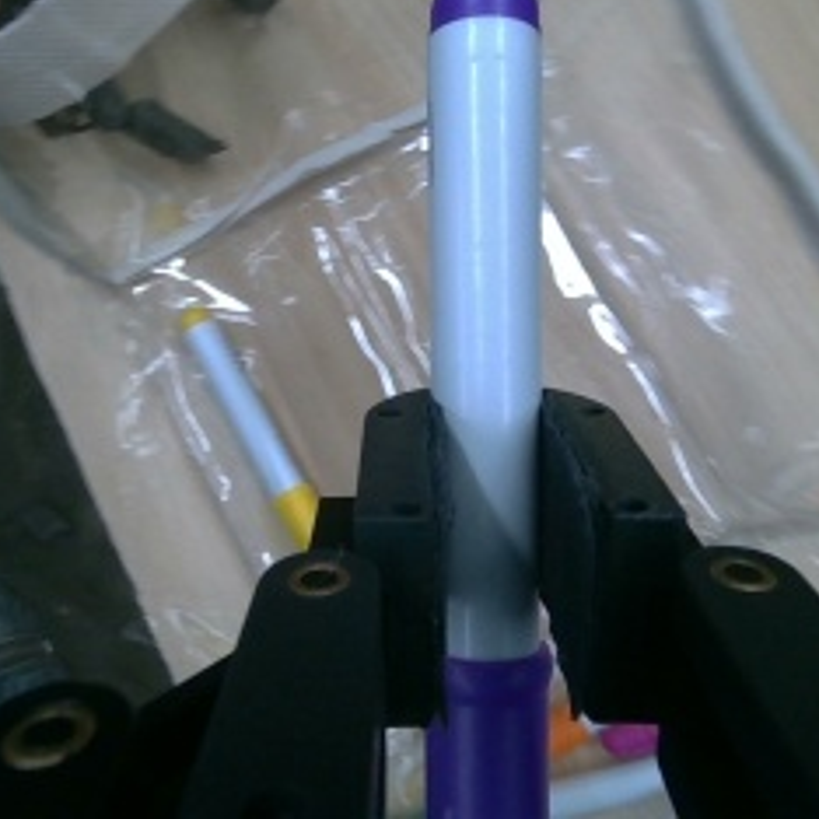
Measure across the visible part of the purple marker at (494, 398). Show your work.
True size ≈ 1.4 cm
Endpoints: (437, 398), (538, 399)
Size in the image = √((538 − 437)² + (399 − 398)²) = 101 px
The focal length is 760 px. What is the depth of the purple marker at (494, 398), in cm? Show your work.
Distance = focal length × true size / size in the image = 760 × 1.4 / 101 = 10.5 cm
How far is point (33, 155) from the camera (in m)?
0.344
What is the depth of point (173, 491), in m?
0.321
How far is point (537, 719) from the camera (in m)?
0.105
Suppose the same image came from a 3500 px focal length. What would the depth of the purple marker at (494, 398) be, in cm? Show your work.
Distance = focal length × true size / size in the image = 3500 × 1.4 / 101 = 48.5 cm
